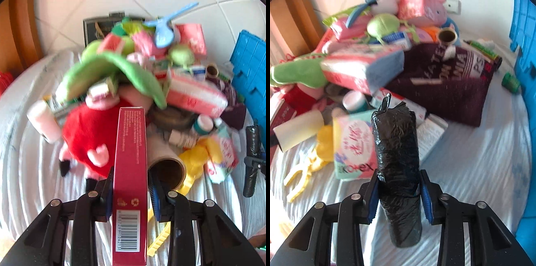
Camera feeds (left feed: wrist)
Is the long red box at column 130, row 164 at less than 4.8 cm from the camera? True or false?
False.
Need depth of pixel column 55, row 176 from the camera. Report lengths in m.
0.183 m.
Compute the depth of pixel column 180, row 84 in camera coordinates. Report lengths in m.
0.195 m.
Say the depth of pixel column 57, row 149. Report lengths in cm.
21.3 cm.
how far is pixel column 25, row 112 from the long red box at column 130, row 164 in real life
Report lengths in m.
0.360 m.
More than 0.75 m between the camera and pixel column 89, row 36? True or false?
False.
